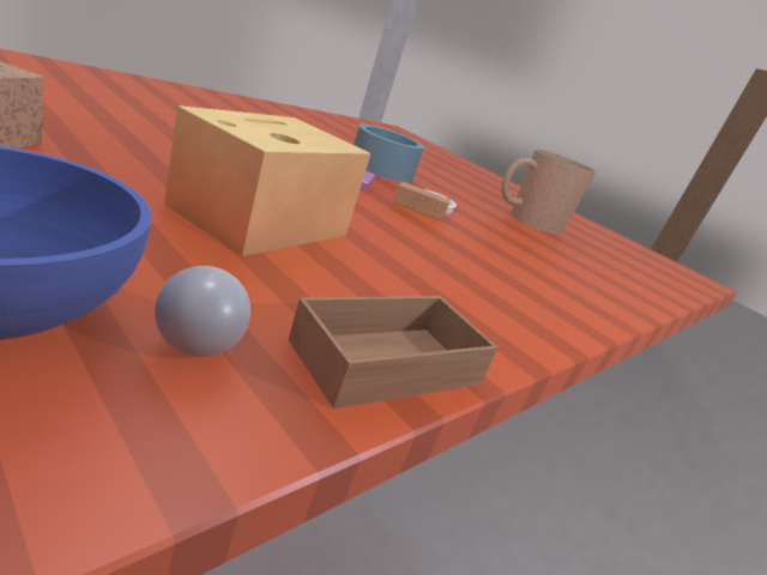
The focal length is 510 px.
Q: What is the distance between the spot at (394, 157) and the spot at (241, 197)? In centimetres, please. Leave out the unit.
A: 37
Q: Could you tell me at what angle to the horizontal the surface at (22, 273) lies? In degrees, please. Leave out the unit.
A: 89
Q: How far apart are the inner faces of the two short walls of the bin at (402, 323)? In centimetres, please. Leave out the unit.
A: 10
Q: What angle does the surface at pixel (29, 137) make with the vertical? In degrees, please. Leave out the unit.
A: 0
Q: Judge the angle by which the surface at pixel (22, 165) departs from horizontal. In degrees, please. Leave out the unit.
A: 87
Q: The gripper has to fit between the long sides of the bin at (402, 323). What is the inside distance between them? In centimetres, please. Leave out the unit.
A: 5
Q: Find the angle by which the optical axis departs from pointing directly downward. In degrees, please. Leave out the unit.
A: 66
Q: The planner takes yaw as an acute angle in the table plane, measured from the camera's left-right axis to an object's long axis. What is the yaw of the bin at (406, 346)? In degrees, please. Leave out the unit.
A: 32
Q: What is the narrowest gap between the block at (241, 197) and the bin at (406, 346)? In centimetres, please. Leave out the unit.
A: 10
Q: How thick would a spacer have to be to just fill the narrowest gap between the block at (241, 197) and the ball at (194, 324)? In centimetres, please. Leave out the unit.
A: 9
